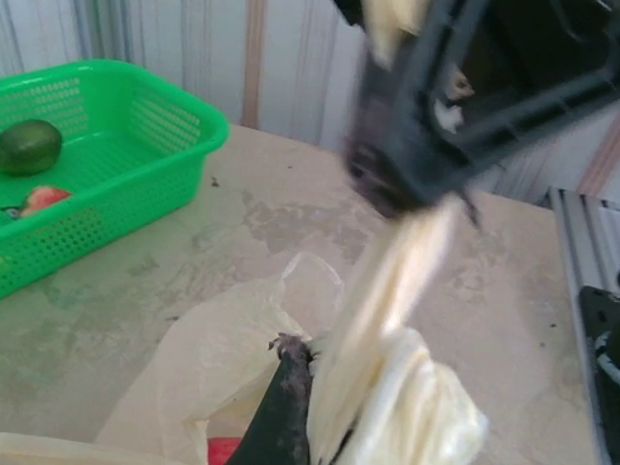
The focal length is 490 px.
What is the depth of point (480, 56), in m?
0.124
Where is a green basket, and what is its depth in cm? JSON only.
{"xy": [139, 137], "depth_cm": 66.0}
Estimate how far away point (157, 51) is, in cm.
79.5
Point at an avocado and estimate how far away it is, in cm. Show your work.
Pixel: (27, 148)
Opposite edges: (17, 123), (34, 173)
Apparent size = sqrt((34 - 17)^2 + (173 - 123)^2) = 53 px
True size: about 6.0 cm
Distance = focal length * true size / apparent size = 490 * 6.0 / 53 = 55.5 cm
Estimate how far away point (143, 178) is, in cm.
46.5
